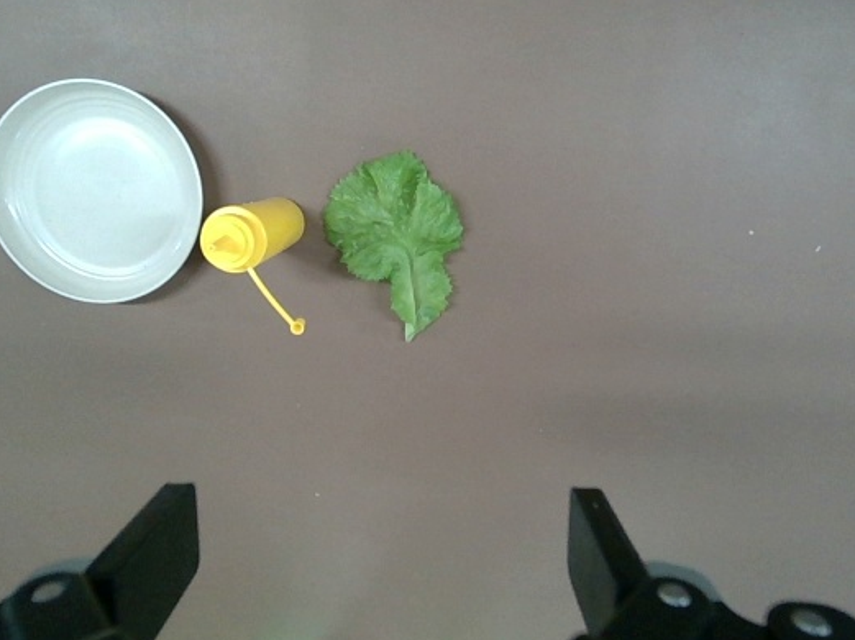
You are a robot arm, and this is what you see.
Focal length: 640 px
Q: After spinning the image a full circle, would the yellow squeeze bottle near (242,235) lie right or left of centre?
Options: right | left
A: left
Q: If the green lettuce leaf slides right in the image, does the sideways gap between it and the yellow squeeze bottle near (242,235) get smaller?
Options: no | yes
A: no
